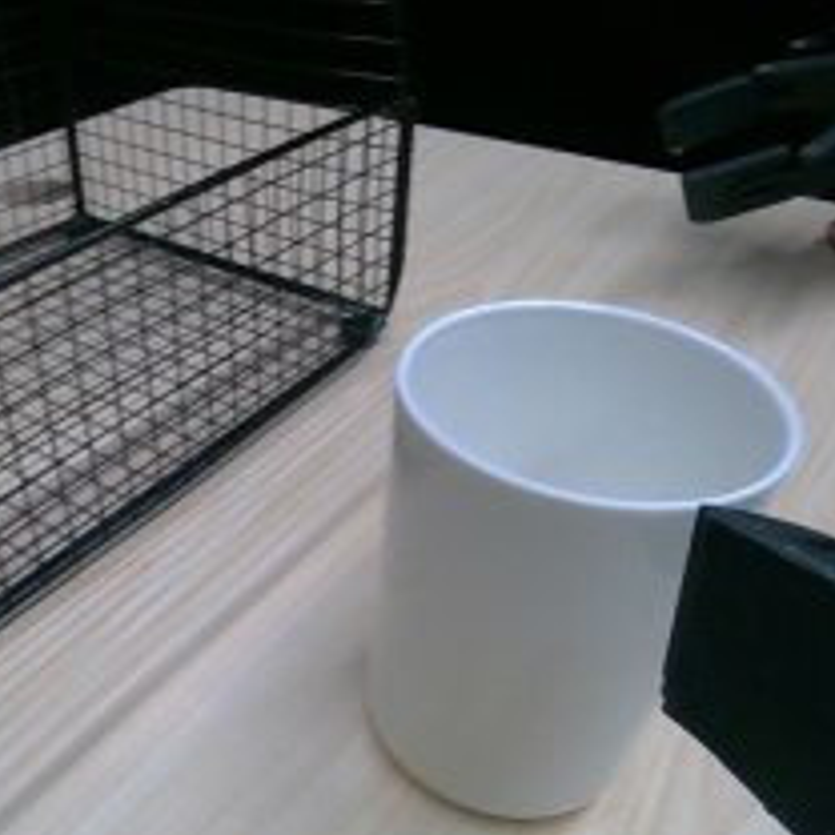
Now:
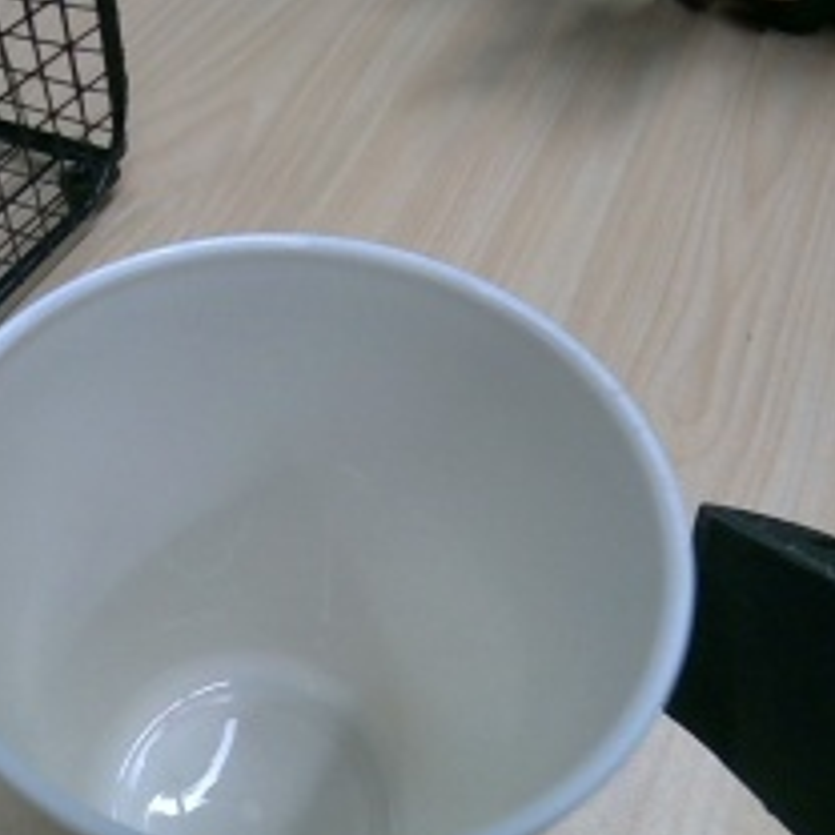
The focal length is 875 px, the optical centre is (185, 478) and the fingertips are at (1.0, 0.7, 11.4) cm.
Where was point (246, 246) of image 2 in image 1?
[519, 308]
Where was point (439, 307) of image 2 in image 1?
[662, 345]
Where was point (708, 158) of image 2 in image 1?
out of view
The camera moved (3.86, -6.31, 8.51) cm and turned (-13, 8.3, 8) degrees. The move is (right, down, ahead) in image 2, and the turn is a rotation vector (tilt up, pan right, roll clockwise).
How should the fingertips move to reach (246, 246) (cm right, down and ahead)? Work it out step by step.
In image 1: (519, 308)
Lens distortion: small
Without the rotation = (519, 308) rotated by (13, -8.3, -8) degrees = (359, 62)
Shift in y = 62 − 246 = -184 px
Pixels from centre = 62 − 478 = -416 px
Depth = (focal length × move down − pixels from centre × move ahead) / shift = (875 × (-6.31) − (-416) × 8.51) / (-184) = (-5521.25 − (-3540.16)) / (-184) = -1981.09 / (-184) = 10.8 cm
Right of the camera = (x − centre x) × depth / focal length = (246 − 185) × 10.8 / 875 = 0.8 cm
Down from the camera = (y − centre y) × depth / focal length = (246 − 478) × 10.8 / 875 = -2.9 cm
Offset = (right, down, depth) − fingertips = (0.8, -2.9, 10.8) − (1.0, 0.7, 11.4) = (-0.2, -3.6, -0.6) cm
Between the fingers? no
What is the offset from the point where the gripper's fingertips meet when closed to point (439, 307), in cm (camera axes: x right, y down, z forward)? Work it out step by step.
In image 1: (662, 345)
Lens distortion: small
Without the rotation = (662, 345) rotated by (13, -8.3, -8) degrees = (498, 89)
Shift in y = 89 − 307 = -218 px
Pixels from centre = 89 − 478 = -389 px
Depth = (focal length × move down − pixels from centre × move ahead) / shift = (875 × (-6.31) − (-389) × 8.51) / (-218) = (-5521.25 − (-3310.39)) / (-218) = -2210.86 / (-218) = 10.1 cm
Right of the camera = (x − centre x) × depth / focal length = (439 − 185) × 10.1 / 875 = 2.9 cm
Down from the camera = (y − centre y) × depth / focal length = (307 − 478) × 10.1 / 875 = -2.0 cm
Offset = (right, down, depth) − fingertips = (2.9, -2.0, 10.1) − (1.0, 0.7, 11.4) = (1.9, -2.7, -1.3) cm
Between the fingers? no
